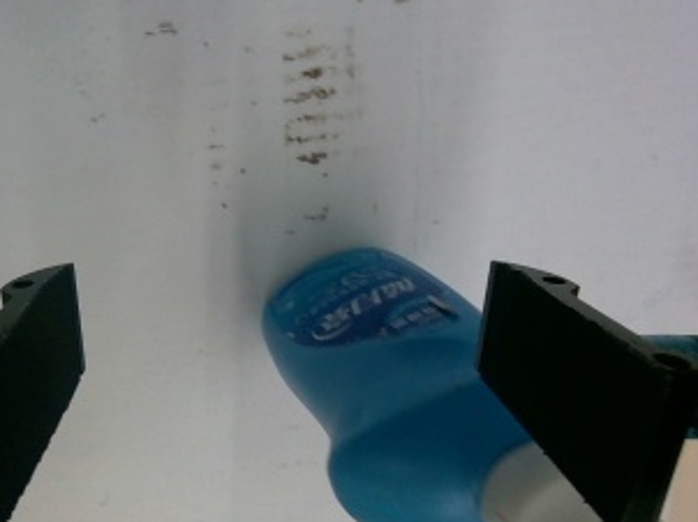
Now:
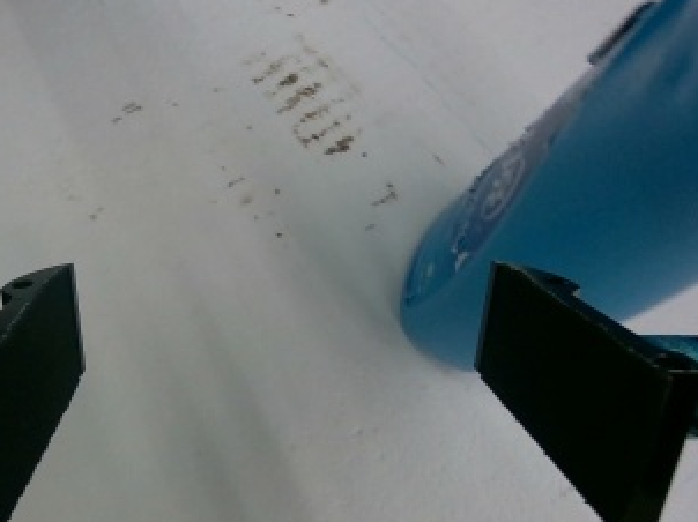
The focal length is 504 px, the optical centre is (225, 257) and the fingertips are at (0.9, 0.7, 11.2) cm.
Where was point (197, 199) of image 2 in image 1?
[180, 146]
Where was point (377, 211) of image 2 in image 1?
[304, 223]
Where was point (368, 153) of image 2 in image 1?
[329, 175]
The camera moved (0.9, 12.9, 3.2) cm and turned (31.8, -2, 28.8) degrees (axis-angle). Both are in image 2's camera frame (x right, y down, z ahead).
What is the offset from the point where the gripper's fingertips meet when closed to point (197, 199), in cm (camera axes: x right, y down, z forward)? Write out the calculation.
Same point in image 1: (180, 146)
Lens distortion: small
Corrected for the turn = (180, 146) rotated by (-31.8, 2, -28.8) degrees = (219, 455)
Shift in y = 455 - 199 = 256 px
Pixels from centre = 455 - 257 = 198 px
Depth = (focal length · move down - pixels from centre · move ahead) / shift = (504 · 12.9 - 198 · 3.2) / 256 = (6501.6 - 633.6) / 256 = 5868 / 256 = 22.9 cm
Right of the camera = (x - centre x) · depth / focal length = (197 - 225) · 22.9 / 504 = -1.3 cm
Down from the camera = (y - centre y) · depth / focal length = (199 - 257) · 22.9 / 504 = -2.6 cm
From the fingertips = (right, down, depth) - fingertips = (-1.3, -2.6, 22.9) - (0.9, 0.7, 11.2) = (-2.2, -3.3, 11.7) cm
Between the fingers? no
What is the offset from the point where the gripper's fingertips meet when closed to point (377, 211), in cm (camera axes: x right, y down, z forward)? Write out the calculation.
Same point in image 1: (304, 223)
Lens distortion: small
Corrected for the turn = (304, 223) rotated by (-31.8, 2, -28.8) degrees = (377, 466)
Shift in y = 466 - 211 = 255 px
Pixels from centre = 466 - 257 = 209 px
Depth = (focal length · move down - pixels from centre · move ahead) / shift = (504 · 12.9 - 209 · 3.2) / 255 = (6501.6 - 668.8) / 255 = 5832.8 / 255 = 22.9 cm
Right of the camera = (x - centre x) · depth / focal length = (377 - 225) · 22.9 / 504 = 6.9 cm
Down from the camera = (y - centre y) · depth / focal length = (211 - 257) · 22.9 / 504 = -2.1 cm
From the fingertips = (right, down, depth) - fingertips = (6.9, -2.1, 22.9) - (0.9, 0.7, 11.2) = (6.0, -2.8, 11.7) cm
Between the fingers? no
